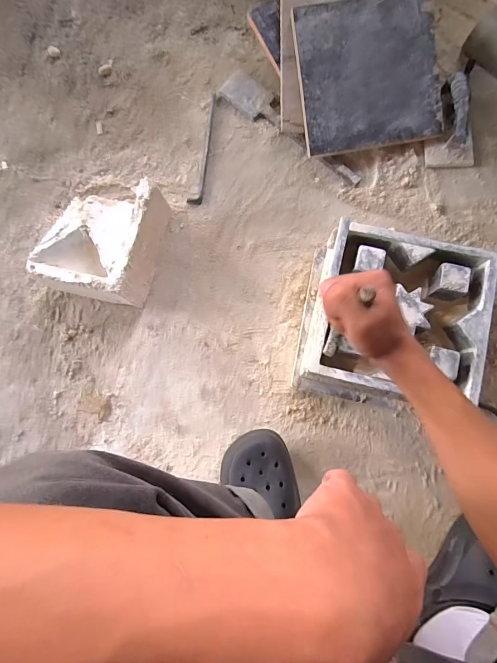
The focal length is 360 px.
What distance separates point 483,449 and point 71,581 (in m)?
0.310

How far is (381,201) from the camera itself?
26.23 inches

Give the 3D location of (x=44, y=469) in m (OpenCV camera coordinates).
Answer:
(-0.118, 0.080, 0.210)

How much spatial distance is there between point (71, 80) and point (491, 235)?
2.893 ft

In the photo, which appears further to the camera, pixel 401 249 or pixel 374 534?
pixel 401 249

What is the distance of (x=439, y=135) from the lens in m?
0.678

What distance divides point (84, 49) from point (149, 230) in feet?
1.582

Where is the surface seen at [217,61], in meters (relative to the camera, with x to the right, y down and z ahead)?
(-0.062, -0.543, 0.728)

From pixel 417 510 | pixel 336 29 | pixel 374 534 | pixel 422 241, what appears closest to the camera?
pixel 374 534

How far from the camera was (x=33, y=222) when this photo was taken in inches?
28.07

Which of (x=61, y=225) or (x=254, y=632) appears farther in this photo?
(x=61, y=225)

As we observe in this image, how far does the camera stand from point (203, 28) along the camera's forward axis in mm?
745

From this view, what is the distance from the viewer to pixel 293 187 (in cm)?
68.4

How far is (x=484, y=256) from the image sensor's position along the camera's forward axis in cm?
51.3

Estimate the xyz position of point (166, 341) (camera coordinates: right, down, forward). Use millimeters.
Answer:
(-145, 17, 639)

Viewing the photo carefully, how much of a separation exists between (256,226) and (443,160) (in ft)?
1.210

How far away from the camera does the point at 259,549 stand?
0.495 feet

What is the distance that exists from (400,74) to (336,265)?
1.350ft

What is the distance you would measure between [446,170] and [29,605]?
0.814 m

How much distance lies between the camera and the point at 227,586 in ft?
0.453

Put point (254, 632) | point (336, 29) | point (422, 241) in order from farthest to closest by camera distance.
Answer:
point (336, 29) → point (422, 241) → point (254, 632)

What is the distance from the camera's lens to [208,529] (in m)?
0.158

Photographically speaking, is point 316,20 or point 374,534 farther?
point 316,20
